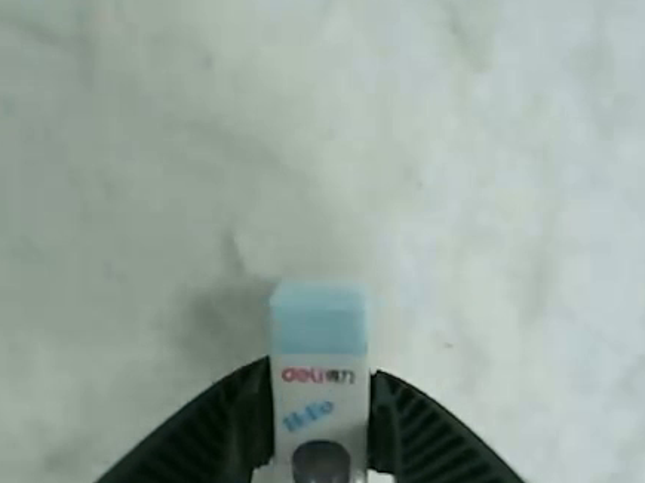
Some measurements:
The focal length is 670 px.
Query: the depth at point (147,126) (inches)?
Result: It's roughly 5.3 inches from the lens.
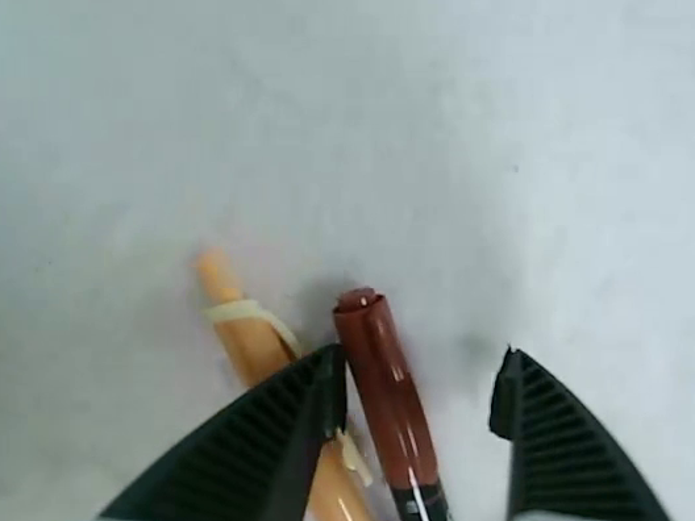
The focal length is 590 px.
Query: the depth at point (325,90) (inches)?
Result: It's roughly 5.3 inches from the lens.
